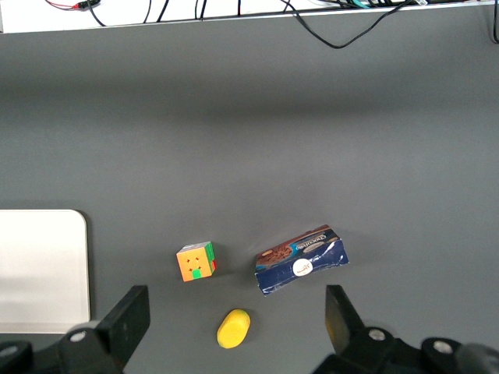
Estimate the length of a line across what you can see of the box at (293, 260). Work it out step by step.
Actual size ≈ 15.5 cm
Edge pixels: (255, 275), (342, 241)
Apparent size = √((342 - 255)² + (275 - 241)²) = 93 px
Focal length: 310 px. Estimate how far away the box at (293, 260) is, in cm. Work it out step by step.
Distance = focal length · actual size / apparent size = 310 · 15.5 / 93 = 51.7 cm
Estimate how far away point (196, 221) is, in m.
0.62
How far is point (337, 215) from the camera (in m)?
0.62
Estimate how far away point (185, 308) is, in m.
0.63
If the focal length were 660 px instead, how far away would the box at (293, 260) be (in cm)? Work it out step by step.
Distance = focal length · actual size / apparent size = 660 · 15.5 / 93 = 110.0 cm
